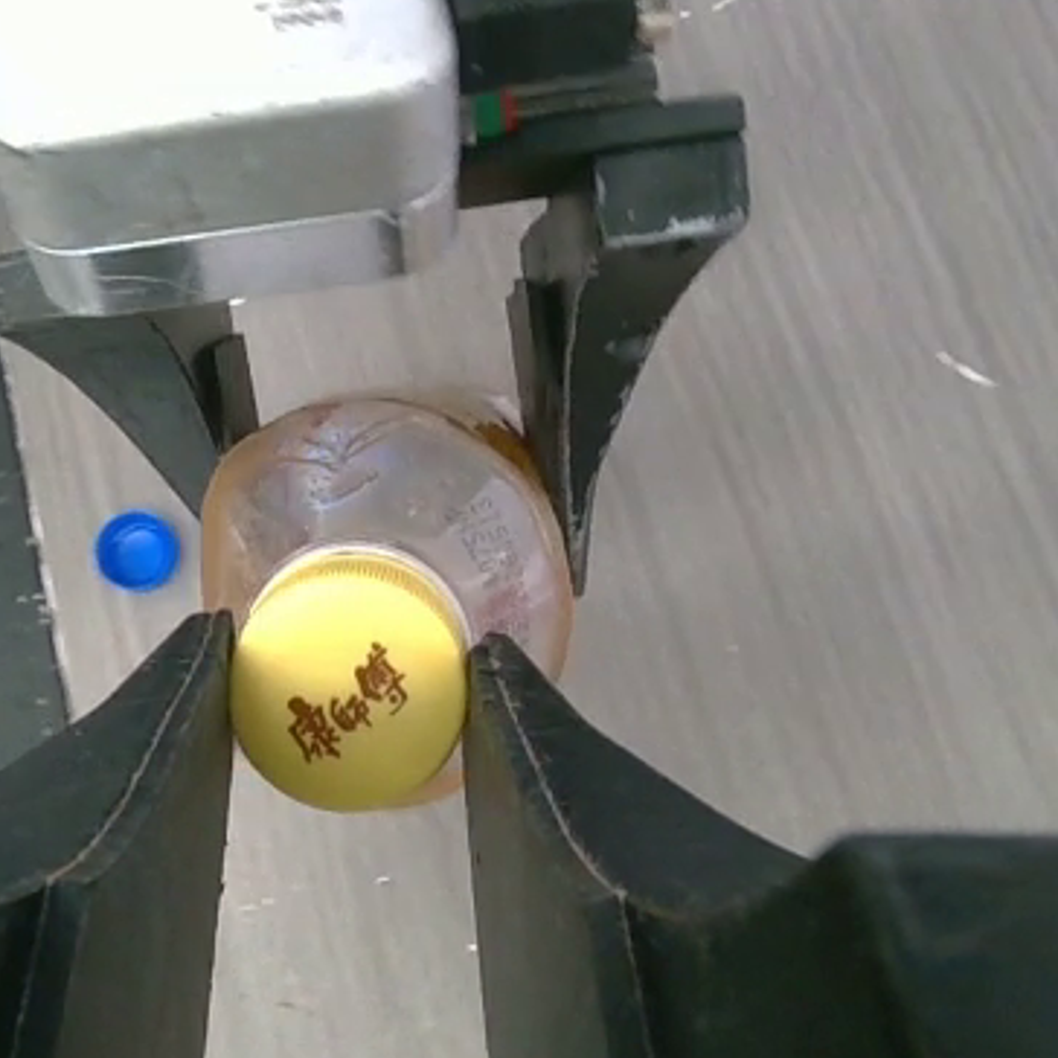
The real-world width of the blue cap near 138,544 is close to 0.031 meters.
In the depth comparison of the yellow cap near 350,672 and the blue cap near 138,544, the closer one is the yellow cap.
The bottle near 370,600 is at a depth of 0.134 meters.
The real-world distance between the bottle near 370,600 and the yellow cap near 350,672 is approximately 0.009 meters.
